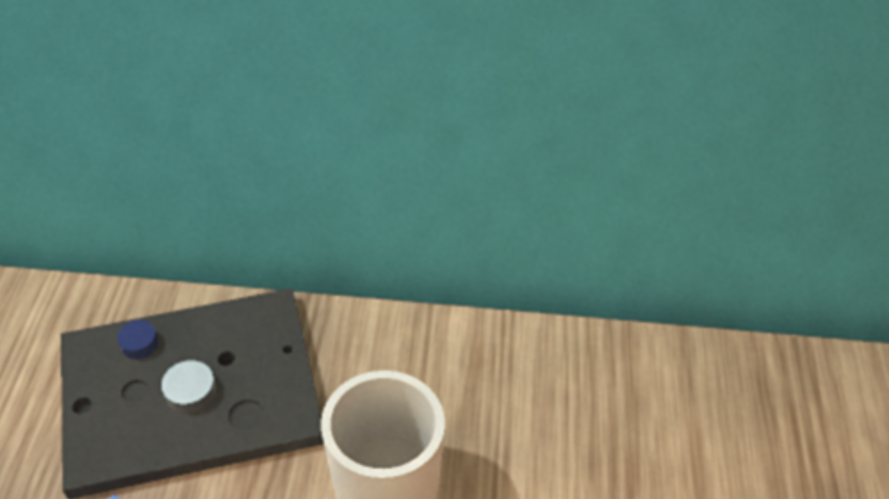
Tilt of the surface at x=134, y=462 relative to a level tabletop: 0 deg
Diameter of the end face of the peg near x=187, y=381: 0.03 metres
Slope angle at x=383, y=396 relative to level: 89 deg
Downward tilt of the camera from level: 48 deg
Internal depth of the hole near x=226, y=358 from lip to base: 0.01 metres
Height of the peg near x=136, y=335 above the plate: 0.01 metres
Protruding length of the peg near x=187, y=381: 0.01 metres
